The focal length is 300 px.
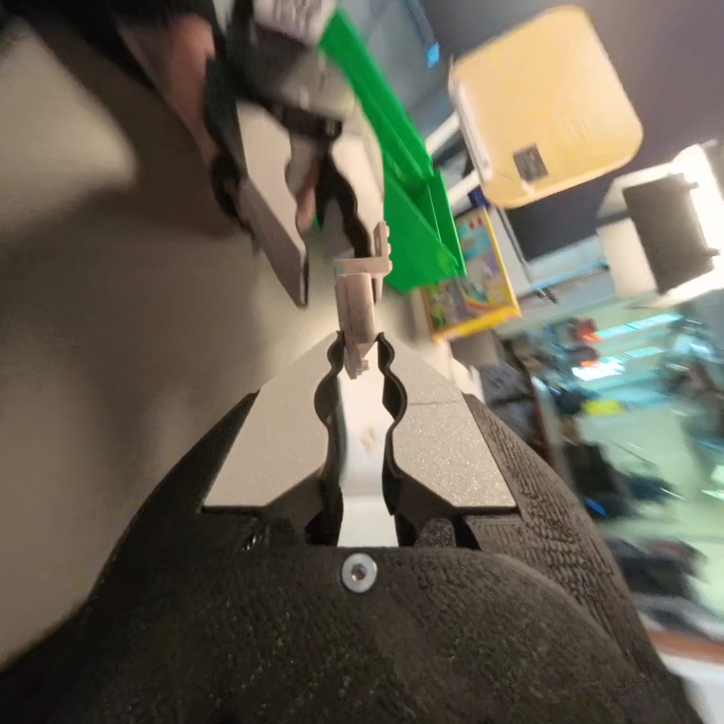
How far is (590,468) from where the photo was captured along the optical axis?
2.670 metres

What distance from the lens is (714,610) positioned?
392.0 centimetres

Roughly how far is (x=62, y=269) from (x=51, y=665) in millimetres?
168

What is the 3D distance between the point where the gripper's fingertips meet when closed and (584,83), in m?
0.695

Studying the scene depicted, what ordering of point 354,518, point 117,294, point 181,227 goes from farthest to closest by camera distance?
1. point 354,518
2. point 181,227
3. point 117,294

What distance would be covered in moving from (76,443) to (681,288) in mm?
698

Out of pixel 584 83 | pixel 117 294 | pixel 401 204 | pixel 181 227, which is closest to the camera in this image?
pixel 117 294

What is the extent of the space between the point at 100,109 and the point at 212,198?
0.074 metres

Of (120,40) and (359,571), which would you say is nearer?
(359,571)

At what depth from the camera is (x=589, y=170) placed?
1.613 ft

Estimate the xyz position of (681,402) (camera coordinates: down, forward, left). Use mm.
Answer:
(637, 4729, -4981)

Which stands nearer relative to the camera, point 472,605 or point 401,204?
point 472,605

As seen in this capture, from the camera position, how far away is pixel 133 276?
178 mm

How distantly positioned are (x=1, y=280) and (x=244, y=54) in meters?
0.158

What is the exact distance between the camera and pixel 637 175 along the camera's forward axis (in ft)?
1.538

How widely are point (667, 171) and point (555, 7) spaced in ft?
3.856

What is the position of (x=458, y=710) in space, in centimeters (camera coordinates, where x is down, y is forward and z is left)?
(4.3, 3.8, -1.2)

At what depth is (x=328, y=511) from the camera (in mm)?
236

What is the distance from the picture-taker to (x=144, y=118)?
21.6cm

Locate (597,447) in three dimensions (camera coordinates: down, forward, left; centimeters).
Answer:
(76.4, 271.8, -210.4)

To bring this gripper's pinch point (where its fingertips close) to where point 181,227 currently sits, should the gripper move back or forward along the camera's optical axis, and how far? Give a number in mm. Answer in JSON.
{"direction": "forward", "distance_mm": 59}

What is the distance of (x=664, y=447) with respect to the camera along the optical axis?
4.691 metres

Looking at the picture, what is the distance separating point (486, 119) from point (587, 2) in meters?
1.109

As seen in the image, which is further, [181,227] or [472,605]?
[181,227]

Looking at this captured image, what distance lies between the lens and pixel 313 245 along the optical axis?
13.08 inches

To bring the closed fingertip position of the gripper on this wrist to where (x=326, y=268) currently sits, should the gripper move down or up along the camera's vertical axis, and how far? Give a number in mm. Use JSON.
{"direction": "up", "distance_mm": 91}

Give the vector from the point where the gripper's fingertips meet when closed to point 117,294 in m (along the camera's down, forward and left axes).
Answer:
(-0.024, 0.015, 0.135)
